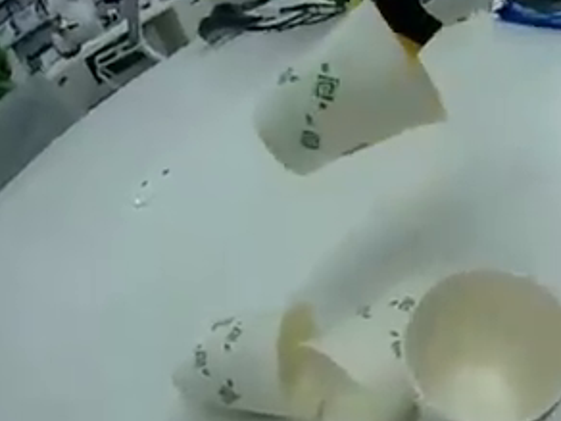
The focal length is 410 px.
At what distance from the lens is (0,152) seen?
0.847m

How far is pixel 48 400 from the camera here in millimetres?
316

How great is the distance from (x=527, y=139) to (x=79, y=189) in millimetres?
655

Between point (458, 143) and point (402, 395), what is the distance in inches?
11.95

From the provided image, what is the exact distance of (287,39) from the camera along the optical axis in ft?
2.851

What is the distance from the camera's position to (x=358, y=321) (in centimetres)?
21.0

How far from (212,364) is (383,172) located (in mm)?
259

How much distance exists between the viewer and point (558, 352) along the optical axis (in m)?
0.130

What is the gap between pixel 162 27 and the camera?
286.5 centimetres

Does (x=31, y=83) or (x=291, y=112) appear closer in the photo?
(x=291, y=112)

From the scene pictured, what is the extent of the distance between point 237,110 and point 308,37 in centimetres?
32.8

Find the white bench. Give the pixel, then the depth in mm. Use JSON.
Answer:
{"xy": [87, 297], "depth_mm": 408}

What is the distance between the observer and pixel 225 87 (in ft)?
2.415

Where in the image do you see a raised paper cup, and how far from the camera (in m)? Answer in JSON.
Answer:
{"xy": [346, 91], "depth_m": 0.185}

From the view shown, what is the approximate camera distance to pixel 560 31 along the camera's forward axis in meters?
0.594

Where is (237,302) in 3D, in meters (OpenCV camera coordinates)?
(-0.037, 0.076, 0.331)

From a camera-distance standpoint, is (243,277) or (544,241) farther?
(243,277)

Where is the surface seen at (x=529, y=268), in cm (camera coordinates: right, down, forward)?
(18.7, 3.8, 26.3)

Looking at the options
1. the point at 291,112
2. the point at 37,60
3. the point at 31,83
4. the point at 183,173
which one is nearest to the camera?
the point at 291,112

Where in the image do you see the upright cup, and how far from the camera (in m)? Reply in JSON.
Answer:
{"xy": [487, 348], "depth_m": 0.158}
